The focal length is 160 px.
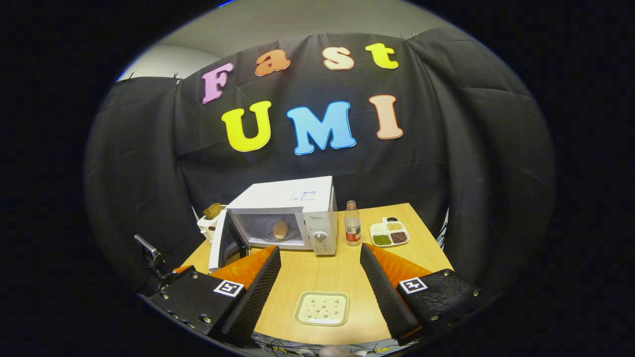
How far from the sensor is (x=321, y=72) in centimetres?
69.9

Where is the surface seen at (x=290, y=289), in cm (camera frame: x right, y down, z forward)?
(-9.1, 39.6, 39.3)

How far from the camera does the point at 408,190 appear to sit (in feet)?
2.858

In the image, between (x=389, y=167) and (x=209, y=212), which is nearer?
(x=209, y=212)

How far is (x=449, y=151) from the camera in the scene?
612 millimetres

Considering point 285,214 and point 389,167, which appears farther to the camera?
point 389,167

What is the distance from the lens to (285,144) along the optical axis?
85.5cm

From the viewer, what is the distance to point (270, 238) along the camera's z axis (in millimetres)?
621

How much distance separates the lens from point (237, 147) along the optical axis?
2.759 ft

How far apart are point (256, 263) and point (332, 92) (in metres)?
0.907

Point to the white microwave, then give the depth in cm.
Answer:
[288,210], 50.3 cm

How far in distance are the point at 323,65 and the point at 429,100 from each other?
665mm

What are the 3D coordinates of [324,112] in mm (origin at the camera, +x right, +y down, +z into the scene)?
(33, -429, 786)

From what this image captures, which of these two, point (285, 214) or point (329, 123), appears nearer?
point (285, 214)

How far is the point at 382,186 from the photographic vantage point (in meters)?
0.890

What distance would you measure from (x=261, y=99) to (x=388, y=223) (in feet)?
3.264

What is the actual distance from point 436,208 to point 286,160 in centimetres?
102.0

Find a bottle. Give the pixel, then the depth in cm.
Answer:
[352, 222], 54.5 cm

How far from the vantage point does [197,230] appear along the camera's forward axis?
85.6 centimetres

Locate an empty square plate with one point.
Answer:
(321,307)
